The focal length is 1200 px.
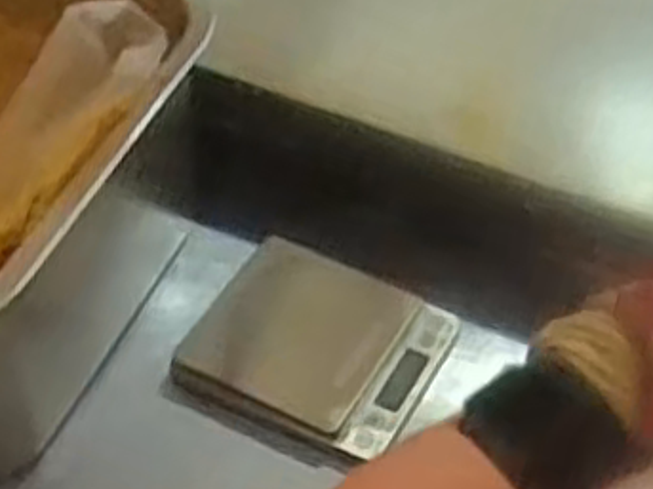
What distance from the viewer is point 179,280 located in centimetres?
69.5

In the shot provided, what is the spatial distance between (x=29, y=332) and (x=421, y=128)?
10.18 inches

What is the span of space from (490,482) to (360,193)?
0.413 metres

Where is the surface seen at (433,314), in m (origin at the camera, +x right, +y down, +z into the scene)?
(0.059, 0.039, 0.663)

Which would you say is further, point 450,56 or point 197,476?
point 450,56

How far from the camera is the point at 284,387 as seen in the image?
0.624 meters

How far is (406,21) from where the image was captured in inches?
29.73

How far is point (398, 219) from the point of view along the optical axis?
0.729 m

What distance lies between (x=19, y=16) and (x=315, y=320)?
0.237 m

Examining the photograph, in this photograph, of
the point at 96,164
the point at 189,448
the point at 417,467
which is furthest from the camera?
the point at 189,448

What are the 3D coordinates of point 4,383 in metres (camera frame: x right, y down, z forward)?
(-0.162, 0.071, 0.621)

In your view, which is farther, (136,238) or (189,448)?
(136,238)

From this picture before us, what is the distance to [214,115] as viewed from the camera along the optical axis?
2.372ft

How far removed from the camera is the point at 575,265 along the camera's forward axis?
68.7 centimetres

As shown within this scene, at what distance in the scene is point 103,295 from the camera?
67.7 cm

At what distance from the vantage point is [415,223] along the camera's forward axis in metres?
0.724

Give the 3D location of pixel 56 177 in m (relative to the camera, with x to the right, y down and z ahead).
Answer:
(-0.119, -0.029, 0.546)

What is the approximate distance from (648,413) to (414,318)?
32.9 cm

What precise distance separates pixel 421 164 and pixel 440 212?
0.038m

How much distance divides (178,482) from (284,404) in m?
0.067

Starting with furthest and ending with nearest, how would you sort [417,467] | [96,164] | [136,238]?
[136,238] > [96,164] > [417,467]

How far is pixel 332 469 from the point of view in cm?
60.5
